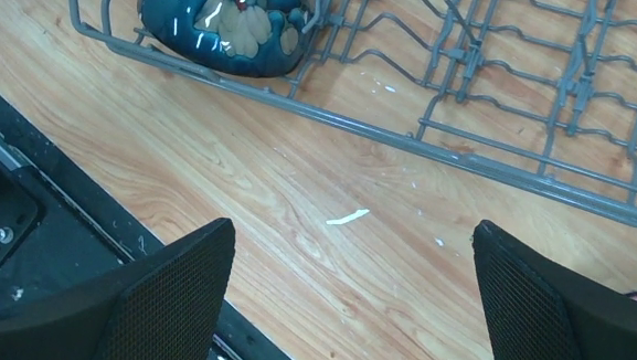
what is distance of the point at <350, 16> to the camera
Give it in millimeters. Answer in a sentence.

In camera coordinates, the point at <350, 16> has a depth of 392mm.

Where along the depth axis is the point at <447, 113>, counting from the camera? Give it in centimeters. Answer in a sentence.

The point at <447, 113> is at a depth of 35.8cm.

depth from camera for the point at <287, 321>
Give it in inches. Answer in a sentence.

The point at <287, 321> appears at a camera distance of 14.6in.

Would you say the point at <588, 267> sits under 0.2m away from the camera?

No.

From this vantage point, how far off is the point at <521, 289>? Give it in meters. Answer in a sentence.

The range from the camera to the point at <521, 289> is 0.099m.

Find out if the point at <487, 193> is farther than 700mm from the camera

No.

